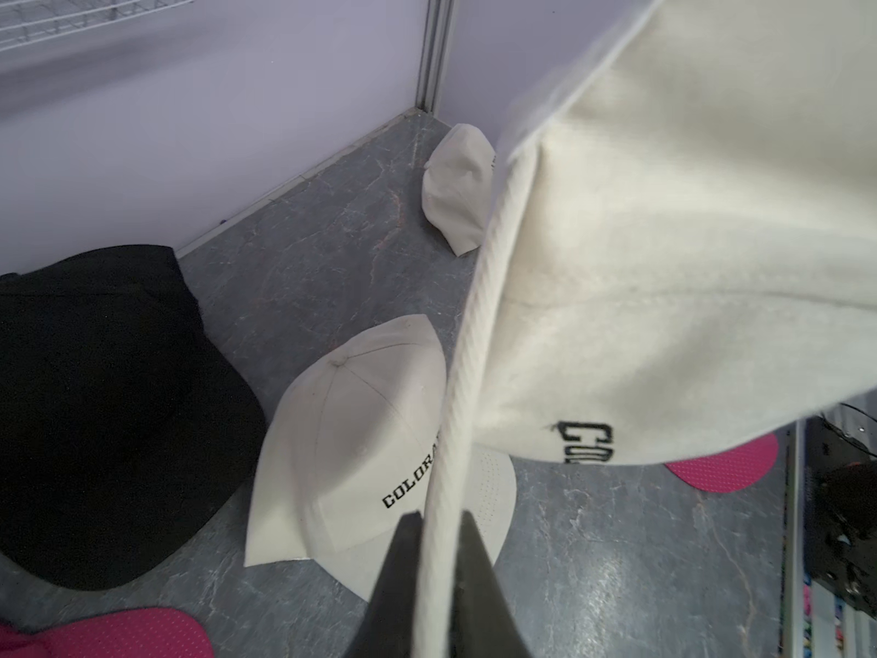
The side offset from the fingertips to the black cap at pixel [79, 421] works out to 23.7 cm left.
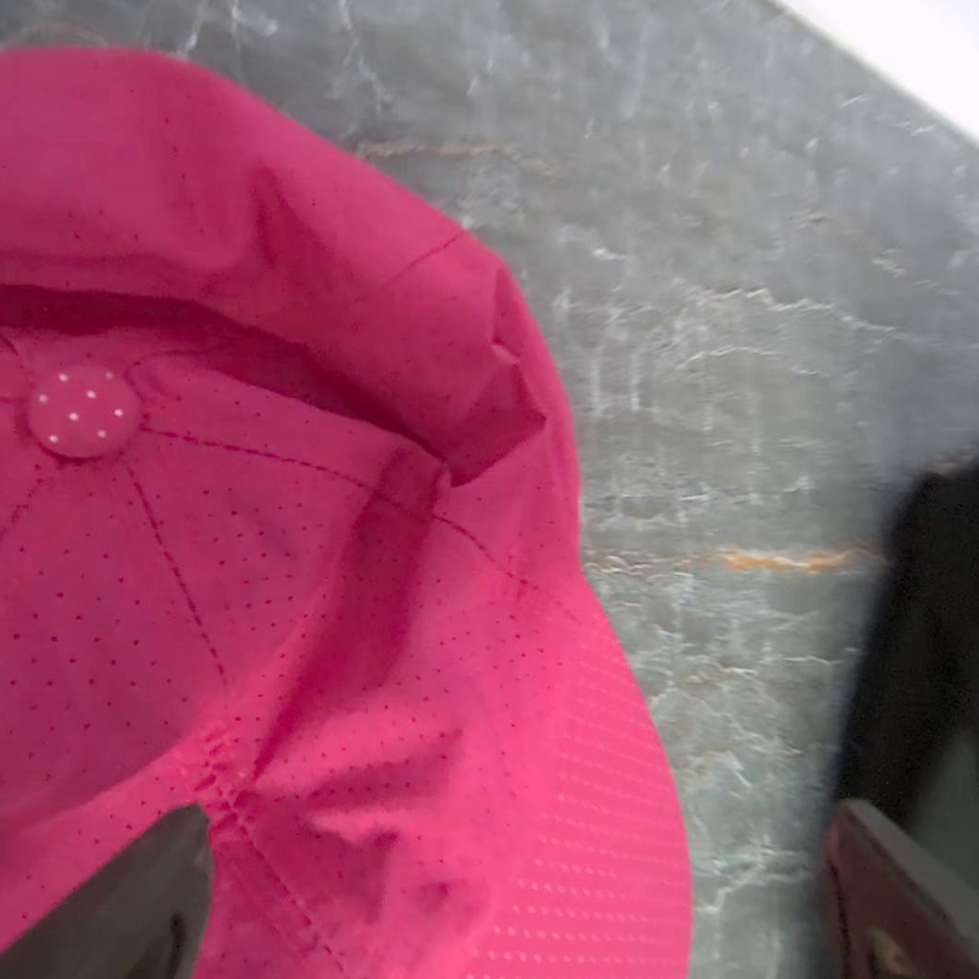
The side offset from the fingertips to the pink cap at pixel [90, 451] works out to 7.2 cm left.
